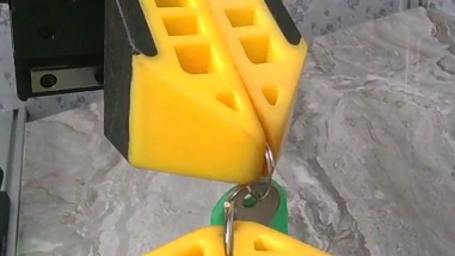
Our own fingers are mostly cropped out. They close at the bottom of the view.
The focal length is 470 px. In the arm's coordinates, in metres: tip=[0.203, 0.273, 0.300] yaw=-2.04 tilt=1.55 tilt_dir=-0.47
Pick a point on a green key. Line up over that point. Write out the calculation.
Green key: at (271, 206)
Going straight down, the gripper lands: below the picture
Error right in the picture: about 0.010 m
Error up in the picture: about 0.024 m
Picture right, in the arm's axes = (cos(yaw), sin(yaw)) = (cos(-2.04), sin(-2.04)) = (-0.452, -0.892)
Picture up, in the arm's axes = (-sin(yaw), cos(yaw)) = (0.892, -0.452)
Move = error right * picture right + error up * picture up = 0.010 * (-0.452, -0.892) + 0.024 * (0.892, -0.452) = (0.017, -0.020) m
Target = tip + move = (0.203, 0.273) + (0.017, -0.020) = (0.220, 0.253) m
Distance to move = sqrt(0.017^2 + (-0.020)^2) = 0.026 m
Lined up before moving (within 0.02 m)? 0.026 >= 0.02, so no
